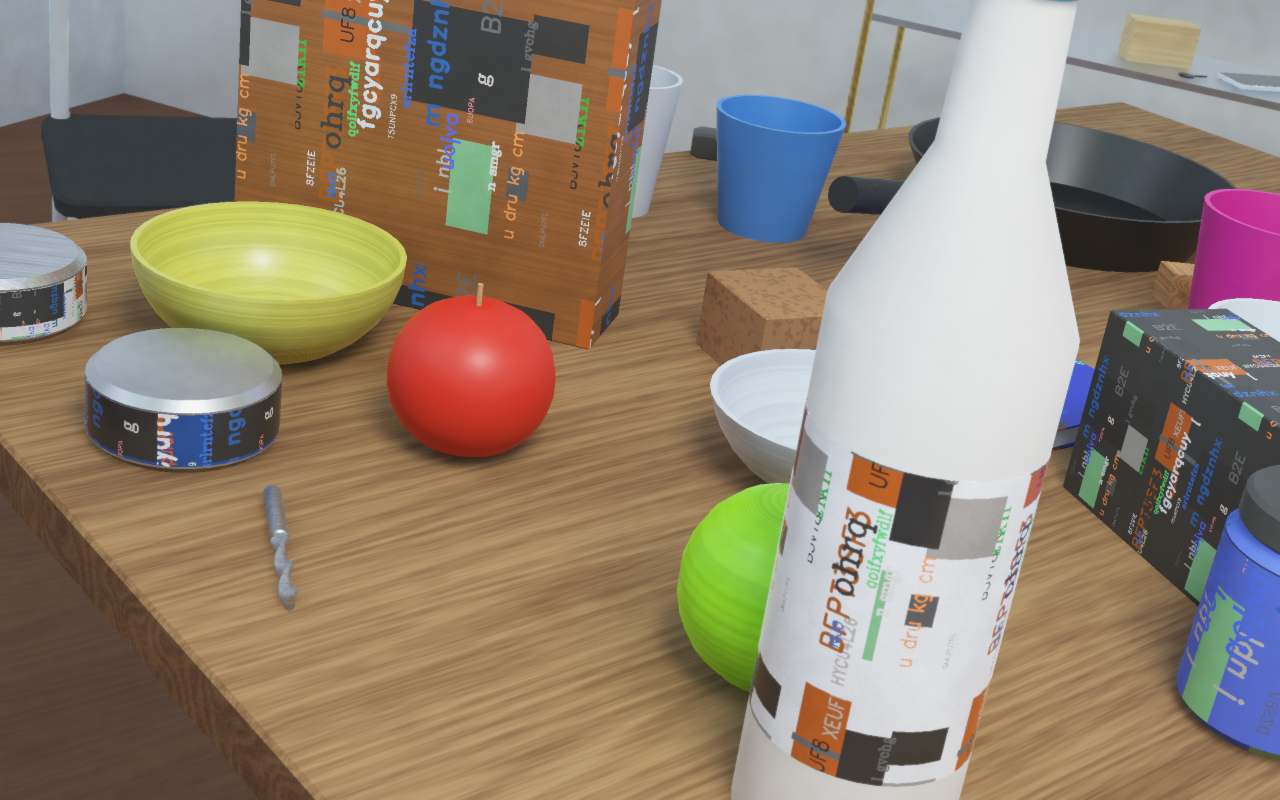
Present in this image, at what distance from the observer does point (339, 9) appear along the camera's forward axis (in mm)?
876

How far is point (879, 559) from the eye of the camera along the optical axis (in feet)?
1.642

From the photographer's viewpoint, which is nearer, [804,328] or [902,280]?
[902,280]

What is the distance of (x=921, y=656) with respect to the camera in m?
0.512

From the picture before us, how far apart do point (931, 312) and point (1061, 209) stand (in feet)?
2.219

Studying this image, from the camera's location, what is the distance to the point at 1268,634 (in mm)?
625

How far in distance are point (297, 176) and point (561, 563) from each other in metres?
0.324

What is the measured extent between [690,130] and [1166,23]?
135.6cm

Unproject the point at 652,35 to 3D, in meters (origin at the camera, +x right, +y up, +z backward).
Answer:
(0.007, 0.191, -0.885)

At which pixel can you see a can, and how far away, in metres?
[182,399], 0.720 metres

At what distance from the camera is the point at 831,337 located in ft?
1.632

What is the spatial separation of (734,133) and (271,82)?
1.034ft

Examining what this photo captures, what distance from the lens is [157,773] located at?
1.998m

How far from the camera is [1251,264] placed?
3.027ft

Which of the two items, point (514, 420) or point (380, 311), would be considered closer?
point (514, 420)

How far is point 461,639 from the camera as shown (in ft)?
2.122

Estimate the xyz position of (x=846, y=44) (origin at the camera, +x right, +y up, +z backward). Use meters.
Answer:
(0.437, 0.752, -3.569)

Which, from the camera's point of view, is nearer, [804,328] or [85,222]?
[804,328]
